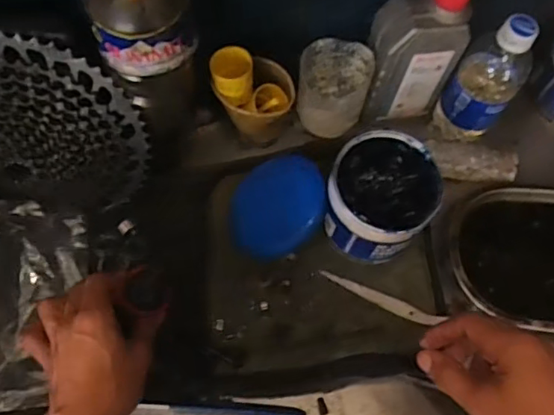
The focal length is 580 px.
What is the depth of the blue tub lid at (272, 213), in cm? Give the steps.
Edge pixels: (278, 157), (278, 258)
True size ≈ 10.1 cm
Size in the image = 258 − 157 = 101 px
Depth = focal length × true size / size in the image = 580 × 10.1 / 101 = 58.0 cm
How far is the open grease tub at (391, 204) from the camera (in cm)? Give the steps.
Edge pixels: (381, 129), (381, 262)
True size ≈ 12.6 cm
Size in the image = 262 − 129 = 133 px
Depth = focal length × true size / size in the image = 580 × 12.6 / 133 = 54.9 cm
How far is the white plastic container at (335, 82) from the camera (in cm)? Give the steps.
Edge pixels: (334, 38), (334, 138)
True size ≈ 10.5 cm
Size in the image = 138 − 38 = 100 px
Depth = focal length × true size / size in the image = 580 × 10.5 / 100 = 60.9 cm
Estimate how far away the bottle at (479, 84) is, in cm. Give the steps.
Edge pixels: (532, 17), (444, 137)
True size ≈ 15.0 cm
Size in the image = √((532 − 444)² + (137 − 17)²) = 149 px
Depth = focal length × true size / size in the image = 580 × 15.0 / 149 = 58.4 cm
